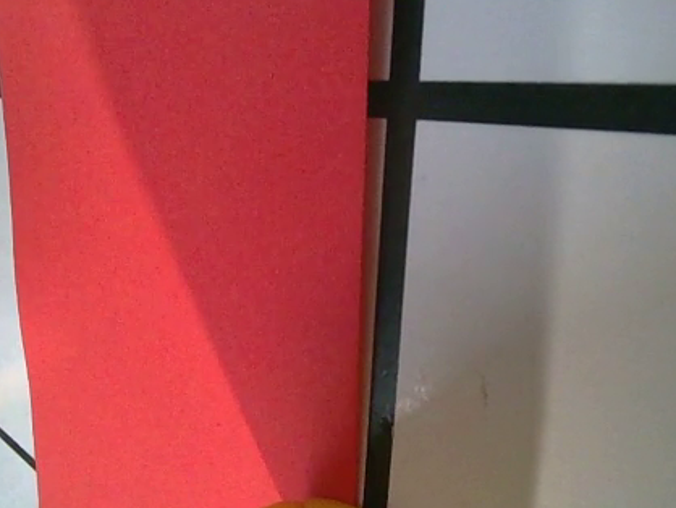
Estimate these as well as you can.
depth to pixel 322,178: 0.078 meters
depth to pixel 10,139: 0.136 meters
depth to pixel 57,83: 0.117 meters
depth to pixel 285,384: 0.088 meters
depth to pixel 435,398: 0.074 meters
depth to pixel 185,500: 0.112 meters
